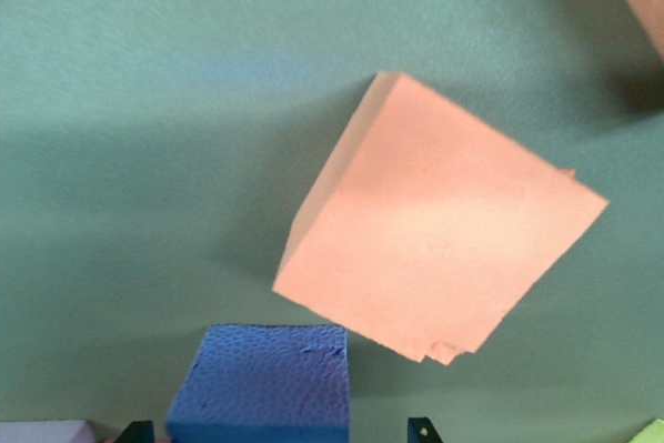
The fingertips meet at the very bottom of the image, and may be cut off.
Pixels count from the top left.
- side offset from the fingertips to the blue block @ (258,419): 0.6 centimetres left
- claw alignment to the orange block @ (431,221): 4.0 centimetres right / 7.7 centimetres up
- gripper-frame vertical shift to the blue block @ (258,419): 1.5 centimetres up
